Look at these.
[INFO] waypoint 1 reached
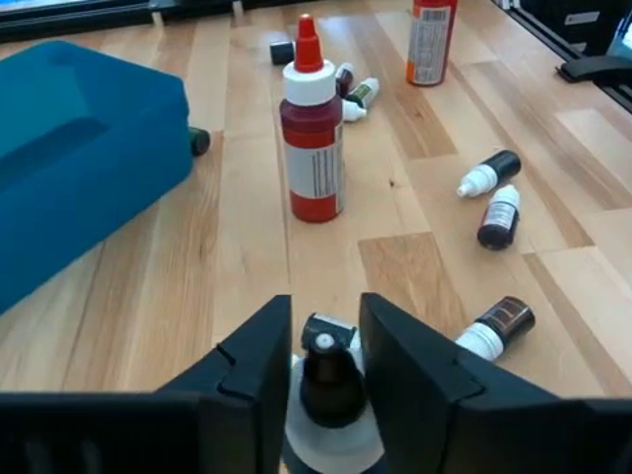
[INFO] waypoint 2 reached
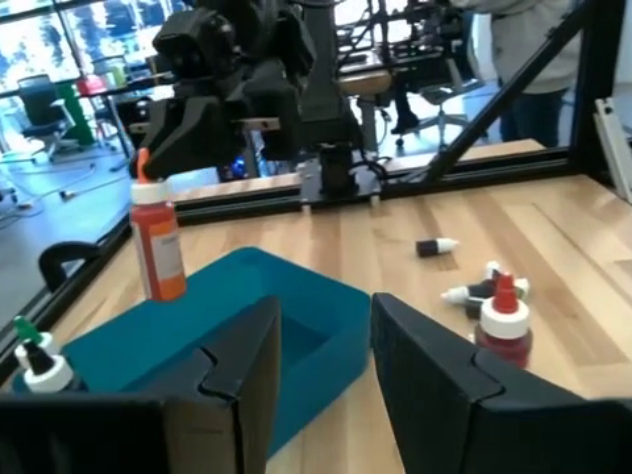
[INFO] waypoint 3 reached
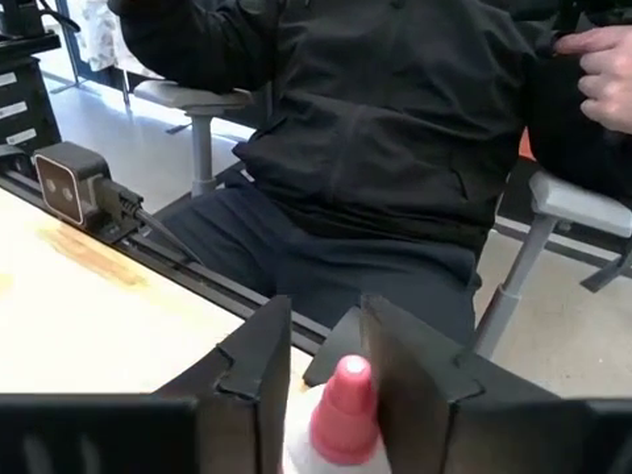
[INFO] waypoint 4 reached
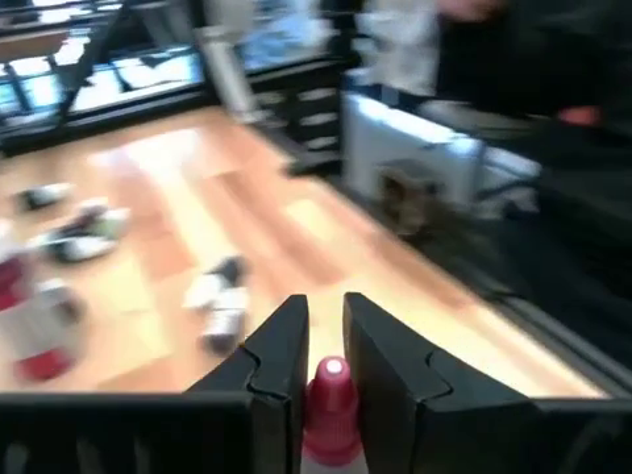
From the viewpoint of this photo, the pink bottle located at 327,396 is 0.085 metres away.
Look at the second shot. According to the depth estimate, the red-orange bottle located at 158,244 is 0.320 metres from the camera.
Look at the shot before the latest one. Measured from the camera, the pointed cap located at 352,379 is 0.084 metres away.
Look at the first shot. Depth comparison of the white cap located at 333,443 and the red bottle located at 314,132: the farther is the red bottle.
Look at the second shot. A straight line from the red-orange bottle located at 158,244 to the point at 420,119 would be 2.354 metres long.
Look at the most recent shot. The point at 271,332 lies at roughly 0.081 metres from the camera.
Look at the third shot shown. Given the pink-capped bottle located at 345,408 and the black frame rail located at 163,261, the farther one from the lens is the black frame rail.
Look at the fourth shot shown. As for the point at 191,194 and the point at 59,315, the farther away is the point at 191,194.
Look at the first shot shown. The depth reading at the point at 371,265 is 0.250 metres.
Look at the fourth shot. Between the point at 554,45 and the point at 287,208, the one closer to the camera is the point at 287,208.
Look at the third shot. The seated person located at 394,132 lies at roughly 0.557 metres from the camera.
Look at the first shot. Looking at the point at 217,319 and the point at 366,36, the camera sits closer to the point at 217,319.
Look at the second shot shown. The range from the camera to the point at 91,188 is 3.870 metres.
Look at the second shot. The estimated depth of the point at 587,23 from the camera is 0.554 metres.
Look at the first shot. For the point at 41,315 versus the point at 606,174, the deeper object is the point at 606,174.
